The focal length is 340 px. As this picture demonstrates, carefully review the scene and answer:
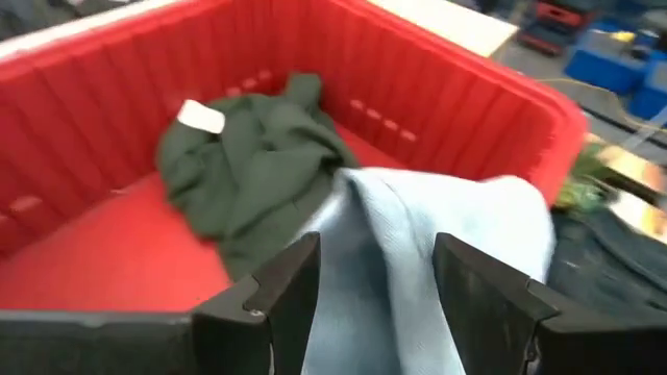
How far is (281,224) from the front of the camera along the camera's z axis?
1.211 ft

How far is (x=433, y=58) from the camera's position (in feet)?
1.252

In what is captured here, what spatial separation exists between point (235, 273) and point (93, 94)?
23.9 centimetres

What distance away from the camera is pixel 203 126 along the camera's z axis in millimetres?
436

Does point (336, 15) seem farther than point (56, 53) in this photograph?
Yes

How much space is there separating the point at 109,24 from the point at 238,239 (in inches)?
10.03

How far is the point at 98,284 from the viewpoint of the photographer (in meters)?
0.363

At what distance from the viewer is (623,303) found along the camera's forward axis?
0.376 meters

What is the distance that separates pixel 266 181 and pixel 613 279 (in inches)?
16.76

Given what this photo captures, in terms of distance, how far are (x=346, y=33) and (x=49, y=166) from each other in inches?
14.66

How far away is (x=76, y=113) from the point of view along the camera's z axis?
13.56 inches

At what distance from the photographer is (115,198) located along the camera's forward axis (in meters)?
0.428

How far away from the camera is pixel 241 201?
373 mm

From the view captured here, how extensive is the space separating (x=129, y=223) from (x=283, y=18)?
34.0 centimetres

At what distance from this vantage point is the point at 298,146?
410mm

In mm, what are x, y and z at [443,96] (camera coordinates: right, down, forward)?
(127, -113, 400)

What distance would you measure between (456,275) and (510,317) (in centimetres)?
2.2

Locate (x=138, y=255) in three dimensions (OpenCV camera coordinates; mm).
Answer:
(-228, 74, 386)

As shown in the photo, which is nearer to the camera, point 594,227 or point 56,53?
point 56,53

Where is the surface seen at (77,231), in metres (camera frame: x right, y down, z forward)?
(-0.307, 0.048, 0.396)
